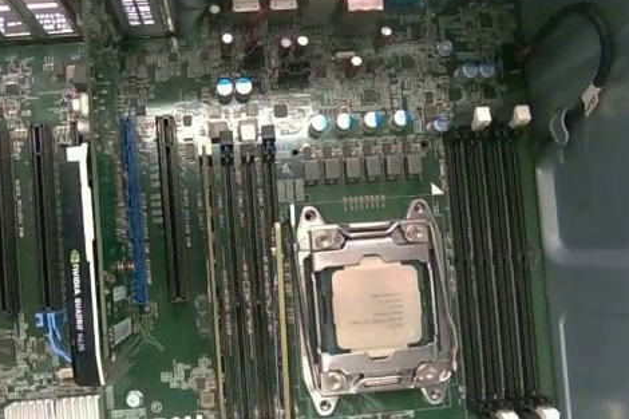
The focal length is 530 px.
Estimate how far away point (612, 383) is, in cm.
23.3
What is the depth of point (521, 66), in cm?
27.6
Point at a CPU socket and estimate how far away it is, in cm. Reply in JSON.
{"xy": [378, 328], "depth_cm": 25.9}
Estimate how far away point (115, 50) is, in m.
0.244
